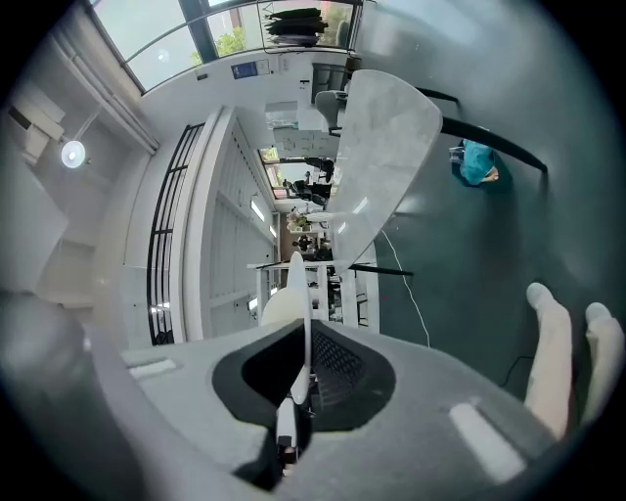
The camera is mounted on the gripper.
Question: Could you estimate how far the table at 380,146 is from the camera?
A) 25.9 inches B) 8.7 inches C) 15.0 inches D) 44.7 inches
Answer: C

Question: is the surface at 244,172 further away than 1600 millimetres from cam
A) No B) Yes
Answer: B

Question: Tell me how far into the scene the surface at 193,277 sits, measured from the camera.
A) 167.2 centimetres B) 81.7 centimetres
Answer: A

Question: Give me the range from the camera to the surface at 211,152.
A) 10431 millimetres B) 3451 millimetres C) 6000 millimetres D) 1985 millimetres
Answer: D

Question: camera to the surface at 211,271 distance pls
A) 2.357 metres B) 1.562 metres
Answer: A

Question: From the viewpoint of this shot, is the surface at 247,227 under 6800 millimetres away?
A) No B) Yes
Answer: B

